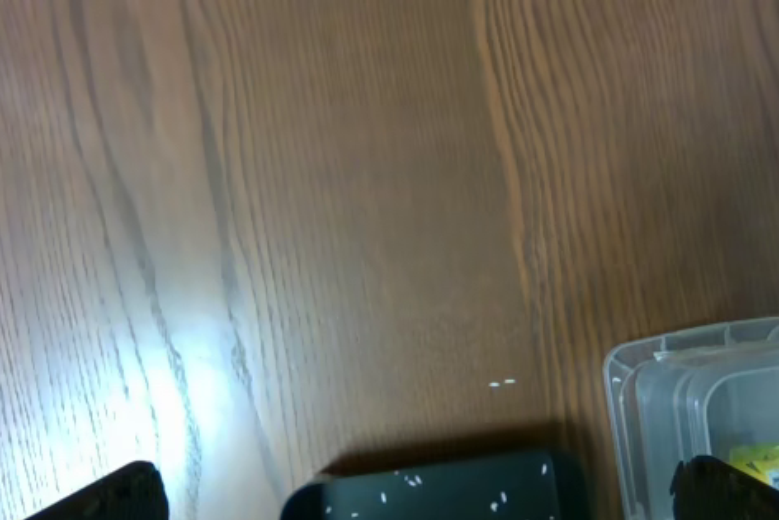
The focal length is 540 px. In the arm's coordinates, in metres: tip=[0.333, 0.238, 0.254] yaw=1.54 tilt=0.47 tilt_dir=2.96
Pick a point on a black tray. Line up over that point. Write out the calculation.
Black tray: at (443, 496)
Where the gripper would land: (384, 352)
Offset right in the image ≈ 0.040 m
Offset up in the image ≈ -0.096 m
Image right, in the arm's axes = (cos(yaw), sin(yaw)) = (cos(1.54), sin(1.54)) = (0.031, 1.000)
Image up, in the arm's axes = (-sin(yaw), cos(yaw)) = (-1.000, 0.031)
Move = offset right × image right + offset up × image up = 0.040 × (0.031, 1.000) + (-0.096) × (-1.000, 0.031) = (0.097, 0.037) m
Goal = tip + move = (0.333, 0.238) + (0.097, 0.037) = (0.430, 0.275) m
Distance to move = √(0.097² + 0.037²) = 0.104 m
Lined up to begin with (within 0.02 m)? 0.104 ≥ 0.02, so no
